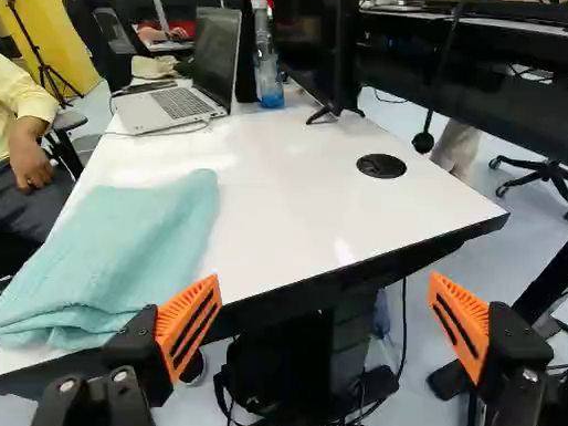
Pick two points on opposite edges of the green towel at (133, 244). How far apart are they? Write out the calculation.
Real size ≈ 26.1 cm
Endpoints: (48, 341), (199, 170)
Apparent size = √((199 - 48)² + (341 - 170)²) = 228 px
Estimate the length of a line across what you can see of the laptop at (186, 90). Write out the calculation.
Real size ≈ 30.9 cm
Endpoints: (148, 132), (240, 31)
Apparent size = √((240 - 148)² + (132 - 31)²) = 137 px
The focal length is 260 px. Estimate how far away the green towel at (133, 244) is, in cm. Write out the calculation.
Depth = focal length · real size / apparent size = 260 · 26.1 / 228 = 29.8 cm
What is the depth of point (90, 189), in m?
0.400
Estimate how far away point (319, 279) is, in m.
0.293
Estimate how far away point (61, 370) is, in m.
0.224
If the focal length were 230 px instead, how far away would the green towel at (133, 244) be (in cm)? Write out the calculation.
Depth = focal length · real size / apparent size = 230 · 26.1 / 228 = 26.3 cm
